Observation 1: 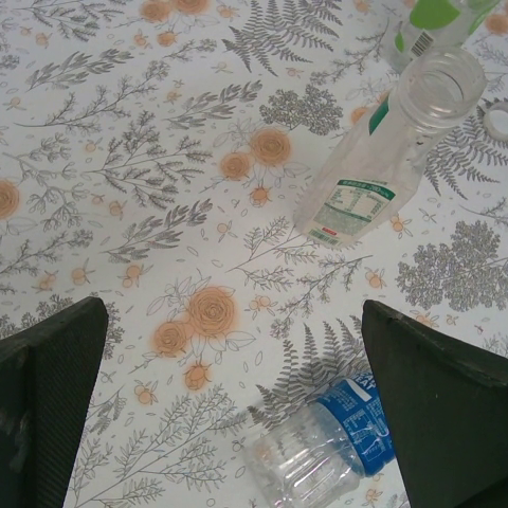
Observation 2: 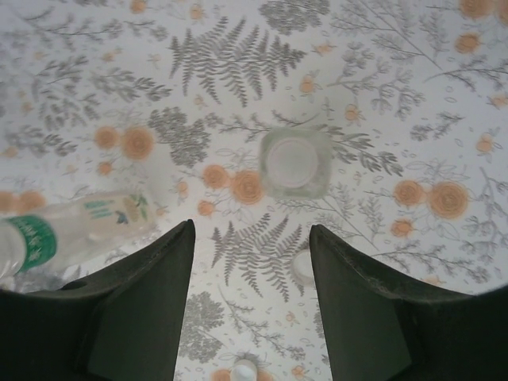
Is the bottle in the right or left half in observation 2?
left
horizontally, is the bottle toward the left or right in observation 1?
right
